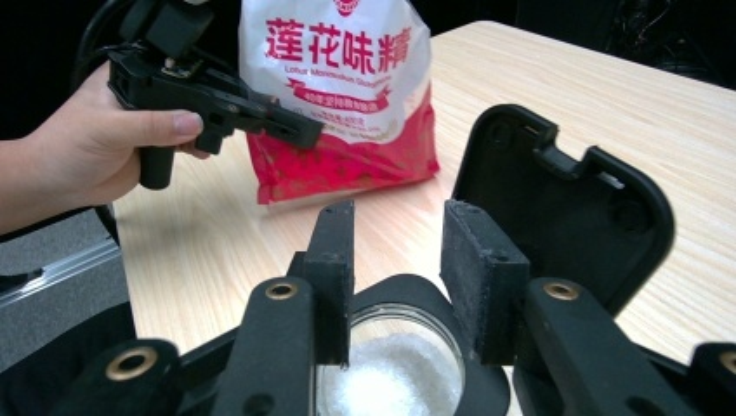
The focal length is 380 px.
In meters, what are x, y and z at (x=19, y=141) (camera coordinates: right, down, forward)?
(-0.229, -0.044, 0.247)

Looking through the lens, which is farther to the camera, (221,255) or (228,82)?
(221,255)

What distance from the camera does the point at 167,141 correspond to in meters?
0.235

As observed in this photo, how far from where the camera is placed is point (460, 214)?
0.094 m

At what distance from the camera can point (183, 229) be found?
1.104ft

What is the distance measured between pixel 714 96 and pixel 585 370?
1.640 feet

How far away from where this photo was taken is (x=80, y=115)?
233mm

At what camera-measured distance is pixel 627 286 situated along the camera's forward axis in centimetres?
10.4

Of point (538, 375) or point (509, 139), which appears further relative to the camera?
point (509, 139)

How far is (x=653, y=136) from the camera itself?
35.6cm

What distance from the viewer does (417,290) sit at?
0.554 feet

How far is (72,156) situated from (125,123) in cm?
4.7

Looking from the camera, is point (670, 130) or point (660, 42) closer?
point (670, 130)

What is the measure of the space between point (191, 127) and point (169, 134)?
14 millimetres

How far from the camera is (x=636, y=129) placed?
1.207ft

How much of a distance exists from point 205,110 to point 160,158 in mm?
77

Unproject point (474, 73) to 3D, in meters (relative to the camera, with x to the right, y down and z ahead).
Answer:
(0.138, -0.173, 0.485)
